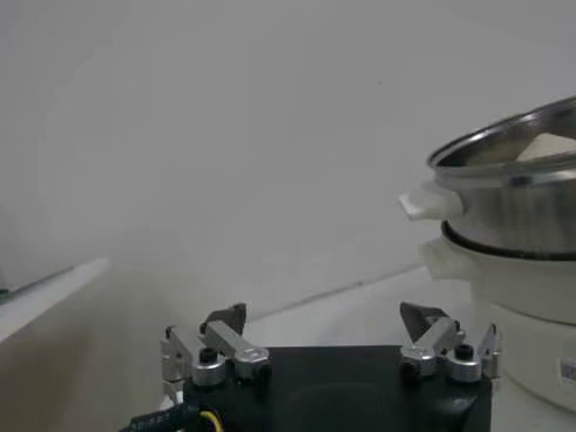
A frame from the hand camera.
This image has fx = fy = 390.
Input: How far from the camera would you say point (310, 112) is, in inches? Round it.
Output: Approx. 25 in
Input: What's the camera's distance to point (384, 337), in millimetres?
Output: Approx. 508 mm
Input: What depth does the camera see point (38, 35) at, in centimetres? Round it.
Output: Approx. 63 cm
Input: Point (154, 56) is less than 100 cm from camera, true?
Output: Yes
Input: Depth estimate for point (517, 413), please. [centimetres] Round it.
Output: Approx. 32 cm
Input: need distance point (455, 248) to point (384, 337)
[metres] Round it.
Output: Approx. 0.21 m
